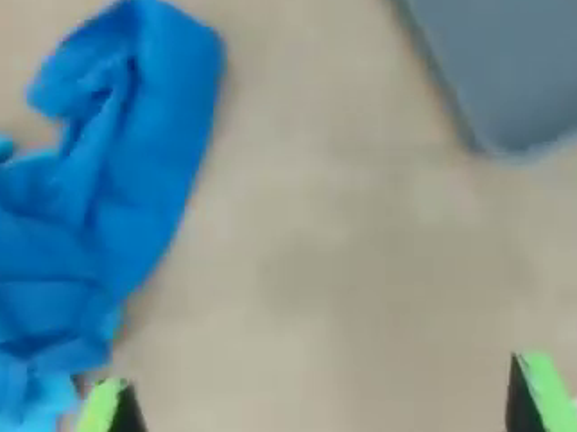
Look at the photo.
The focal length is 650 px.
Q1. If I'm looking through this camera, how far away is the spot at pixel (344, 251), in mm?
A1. 489 millimetres

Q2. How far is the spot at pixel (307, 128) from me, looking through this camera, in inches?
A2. 19.4 inches

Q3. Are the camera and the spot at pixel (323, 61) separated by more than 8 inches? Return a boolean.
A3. true

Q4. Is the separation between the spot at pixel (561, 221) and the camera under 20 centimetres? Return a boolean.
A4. false

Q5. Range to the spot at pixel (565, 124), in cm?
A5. 45.1 centimetres

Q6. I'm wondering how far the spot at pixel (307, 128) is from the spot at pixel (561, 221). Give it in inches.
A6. 8.1 inches

